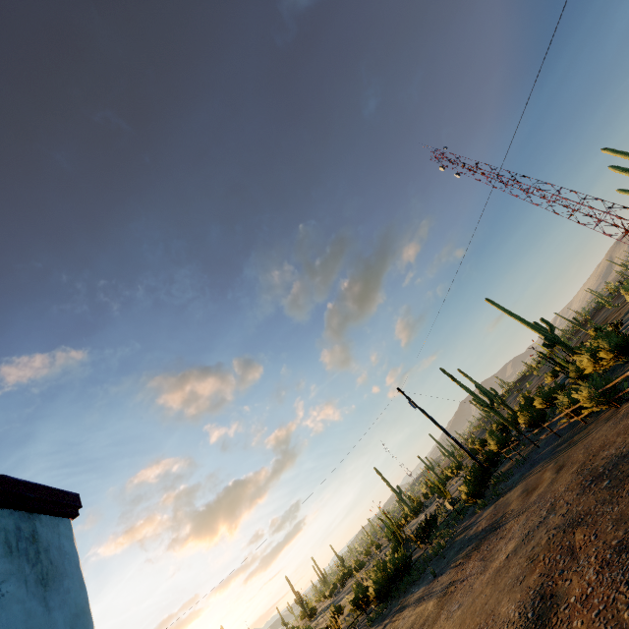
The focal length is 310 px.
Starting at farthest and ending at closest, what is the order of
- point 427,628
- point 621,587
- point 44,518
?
point 427,628 > point 621,587 > point 44,518

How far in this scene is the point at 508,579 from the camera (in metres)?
7.82

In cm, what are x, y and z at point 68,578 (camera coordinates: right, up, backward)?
(-230, -246, -293)

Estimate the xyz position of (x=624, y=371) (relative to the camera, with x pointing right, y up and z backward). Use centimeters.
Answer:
(1651, -301, -1675)

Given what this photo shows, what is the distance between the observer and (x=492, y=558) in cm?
1023

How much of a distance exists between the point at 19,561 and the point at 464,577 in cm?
1367

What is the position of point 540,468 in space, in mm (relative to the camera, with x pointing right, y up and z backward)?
(10735, -7321, -14969)

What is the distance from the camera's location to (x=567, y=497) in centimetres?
900

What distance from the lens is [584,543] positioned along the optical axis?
6.36 m

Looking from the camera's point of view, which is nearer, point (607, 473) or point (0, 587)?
point (0, 587)

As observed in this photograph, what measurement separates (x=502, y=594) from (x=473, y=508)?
15.3 m

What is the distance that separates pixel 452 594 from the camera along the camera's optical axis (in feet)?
35.6

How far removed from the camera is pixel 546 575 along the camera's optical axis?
6.53 m

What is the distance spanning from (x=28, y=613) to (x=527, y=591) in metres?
8.68

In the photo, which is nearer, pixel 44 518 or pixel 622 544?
pixel 44 518

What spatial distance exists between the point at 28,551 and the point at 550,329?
3168 centimetres

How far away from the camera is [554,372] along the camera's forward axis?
57.9 m

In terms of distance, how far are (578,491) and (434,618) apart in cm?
630

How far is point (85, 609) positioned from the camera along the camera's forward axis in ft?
9.49

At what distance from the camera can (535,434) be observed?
76.2 feet

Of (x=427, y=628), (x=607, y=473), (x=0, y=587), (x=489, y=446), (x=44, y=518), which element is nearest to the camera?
(x=0, y=587)

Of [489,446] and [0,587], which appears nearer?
[0,587]

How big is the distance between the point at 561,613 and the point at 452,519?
17.9m
